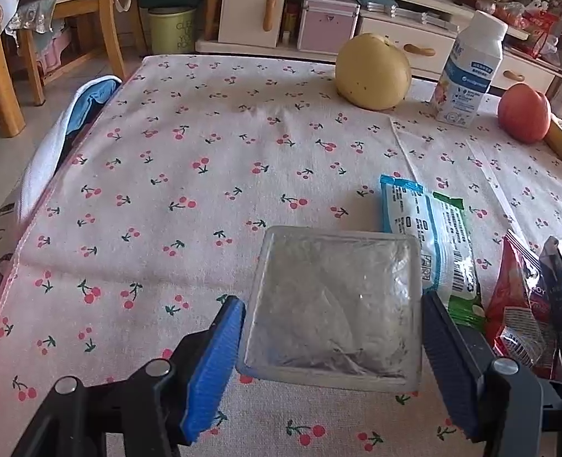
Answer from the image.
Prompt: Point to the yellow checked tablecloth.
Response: I don't see the yellow checked tablecloth anywhere in the frame.

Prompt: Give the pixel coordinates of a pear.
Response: (373, 72)

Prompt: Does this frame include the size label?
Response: nope

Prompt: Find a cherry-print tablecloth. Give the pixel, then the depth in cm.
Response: (205, 196), 23 centimetres

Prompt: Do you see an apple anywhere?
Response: yep

